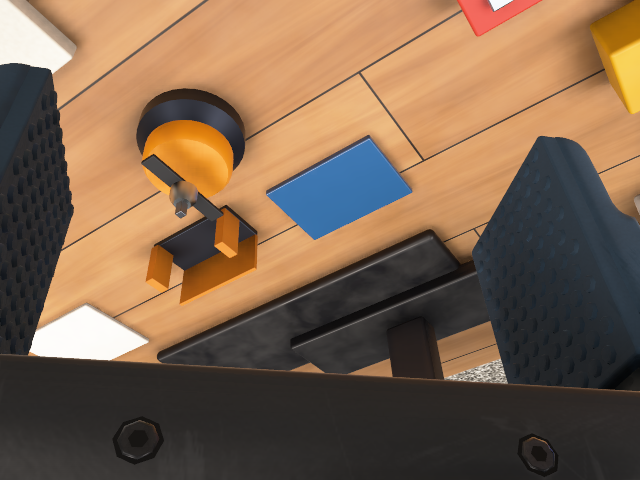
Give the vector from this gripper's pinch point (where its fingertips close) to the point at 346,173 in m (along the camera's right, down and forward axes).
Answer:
(0.035, -0.060, 0.547)

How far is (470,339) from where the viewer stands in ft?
3.16

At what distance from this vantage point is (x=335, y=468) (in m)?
0.06

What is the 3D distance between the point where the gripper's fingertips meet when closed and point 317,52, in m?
0.47

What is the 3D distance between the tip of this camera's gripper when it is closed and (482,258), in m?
0.05

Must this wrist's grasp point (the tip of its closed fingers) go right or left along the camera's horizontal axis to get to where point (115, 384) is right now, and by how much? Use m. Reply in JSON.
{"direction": "left", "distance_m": 0.016}

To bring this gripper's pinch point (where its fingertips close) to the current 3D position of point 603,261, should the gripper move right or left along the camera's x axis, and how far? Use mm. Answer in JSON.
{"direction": "right", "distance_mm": 53}

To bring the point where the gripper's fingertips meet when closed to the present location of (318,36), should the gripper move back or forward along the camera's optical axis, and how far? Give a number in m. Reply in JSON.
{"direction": "forward", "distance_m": 0.429}

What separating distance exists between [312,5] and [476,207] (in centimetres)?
32.9

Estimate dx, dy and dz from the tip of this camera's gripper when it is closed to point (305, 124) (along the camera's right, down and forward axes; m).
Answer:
(-0.010, -0.107, 0.504)

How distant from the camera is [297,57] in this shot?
575 millimetres

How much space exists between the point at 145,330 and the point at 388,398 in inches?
34.87

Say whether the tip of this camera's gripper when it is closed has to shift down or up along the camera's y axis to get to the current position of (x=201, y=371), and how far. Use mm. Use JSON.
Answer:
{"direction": "down", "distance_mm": 29}

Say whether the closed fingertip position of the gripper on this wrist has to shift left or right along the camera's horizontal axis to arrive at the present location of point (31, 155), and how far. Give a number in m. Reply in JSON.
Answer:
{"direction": "left", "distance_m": 0.042}

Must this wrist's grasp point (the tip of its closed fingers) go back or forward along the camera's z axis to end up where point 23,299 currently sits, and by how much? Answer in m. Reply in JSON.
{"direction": "back", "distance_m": 0.025}

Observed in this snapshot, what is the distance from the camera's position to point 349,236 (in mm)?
768

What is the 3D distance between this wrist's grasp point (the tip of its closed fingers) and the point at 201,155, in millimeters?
469

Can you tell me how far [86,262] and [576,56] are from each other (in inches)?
24.40

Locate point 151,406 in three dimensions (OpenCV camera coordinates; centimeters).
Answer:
(-1.7, 1.7, 6.3)

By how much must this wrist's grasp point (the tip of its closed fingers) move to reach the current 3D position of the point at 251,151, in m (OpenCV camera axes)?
(-0.069, -0.082, 0.528)
